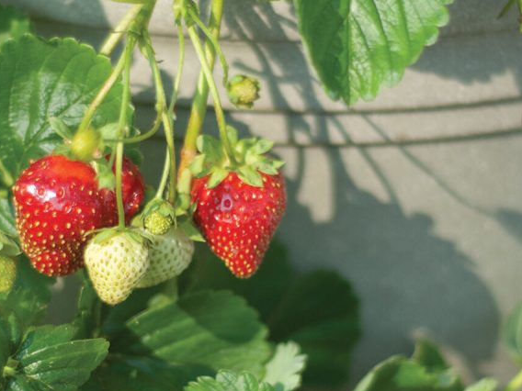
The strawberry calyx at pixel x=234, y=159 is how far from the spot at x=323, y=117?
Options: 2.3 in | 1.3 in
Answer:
2.3 in
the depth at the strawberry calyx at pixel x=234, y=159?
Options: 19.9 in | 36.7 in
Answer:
19.9 in
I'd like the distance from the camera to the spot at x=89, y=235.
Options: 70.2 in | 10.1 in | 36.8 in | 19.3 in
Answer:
19.3 in
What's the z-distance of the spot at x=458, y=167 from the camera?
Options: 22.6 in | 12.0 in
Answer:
22.6 in
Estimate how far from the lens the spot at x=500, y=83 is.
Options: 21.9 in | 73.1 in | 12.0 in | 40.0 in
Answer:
21.9 in
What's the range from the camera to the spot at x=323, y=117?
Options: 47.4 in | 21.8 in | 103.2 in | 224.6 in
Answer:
21.8 in
